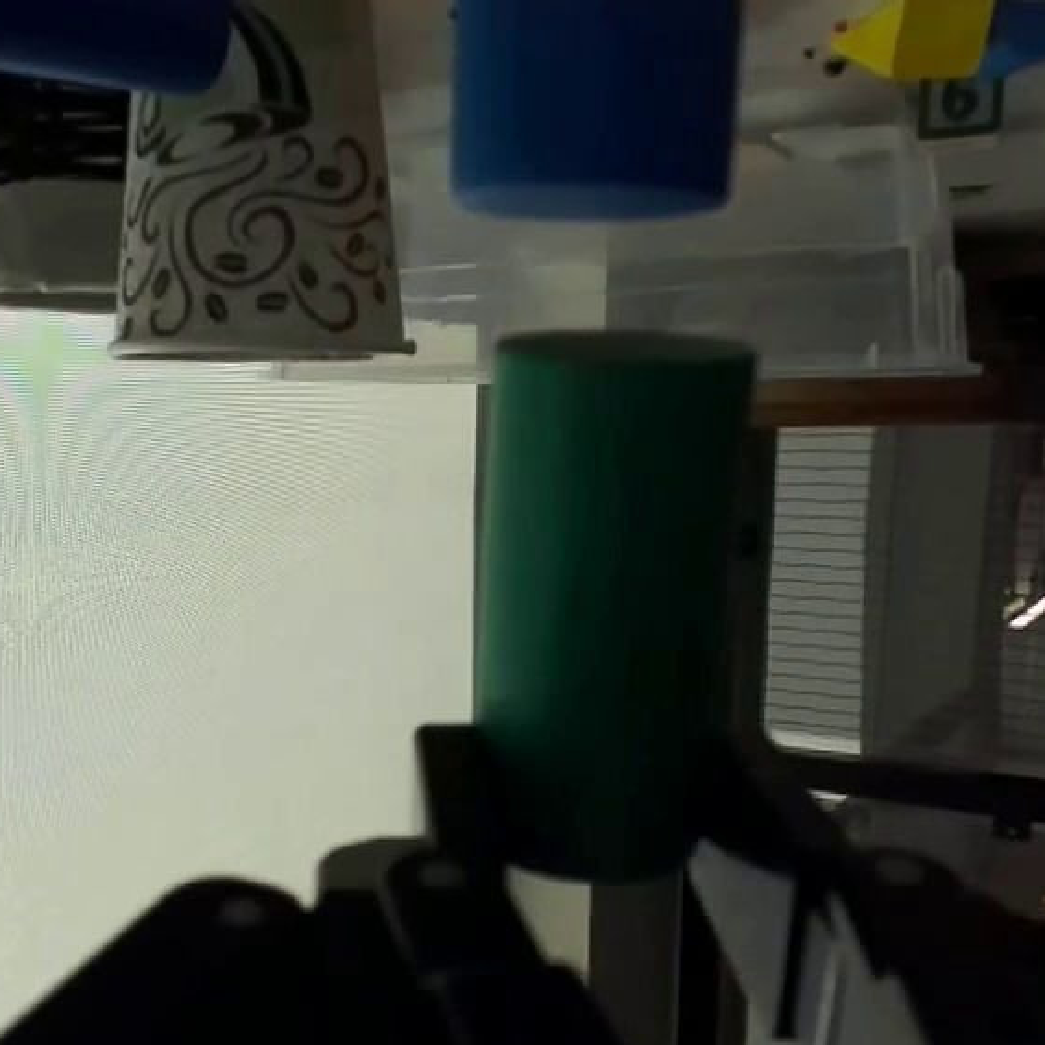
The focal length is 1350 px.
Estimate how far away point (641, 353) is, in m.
0.141
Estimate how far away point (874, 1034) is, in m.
0.106
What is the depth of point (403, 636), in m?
1.129
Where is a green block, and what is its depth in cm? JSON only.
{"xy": [613, 575], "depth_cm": 14.4}
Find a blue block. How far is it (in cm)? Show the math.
Pixel: (595, 113)
Opposite edges: (453, 110), (735, 110)
Apparent size = 735 − 453 = 282 px
Physical size ≈ 2.9 cm
Depth = focal length × physical size ÷ apparent size = 1350 × 2.9 ÷ 282 = 13.9 cm
